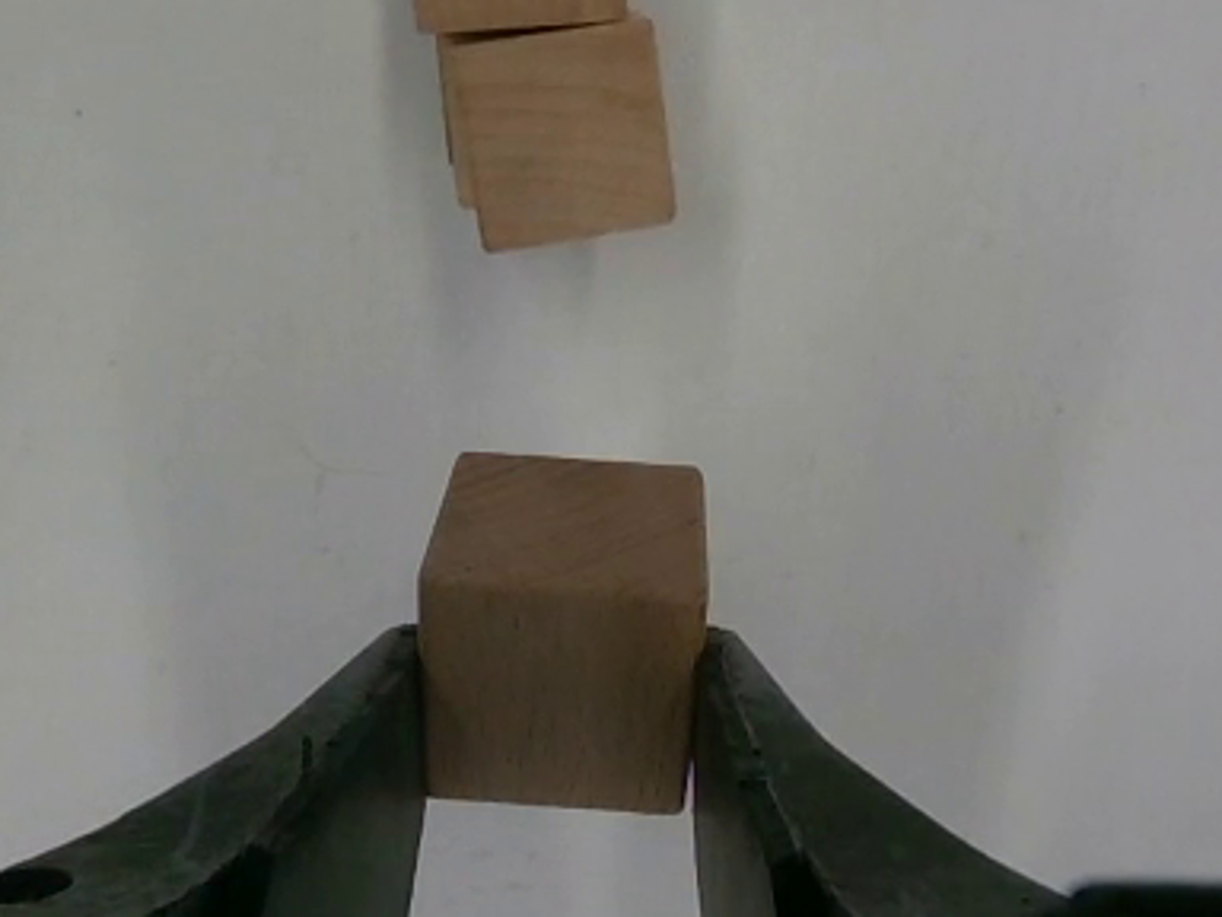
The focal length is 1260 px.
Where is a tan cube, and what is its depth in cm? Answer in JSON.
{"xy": [561, 590], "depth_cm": 13.6}
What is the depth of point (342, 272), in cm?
26.1
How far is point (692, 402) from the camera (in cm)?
28.0
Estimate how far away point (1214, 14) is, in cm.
25.3
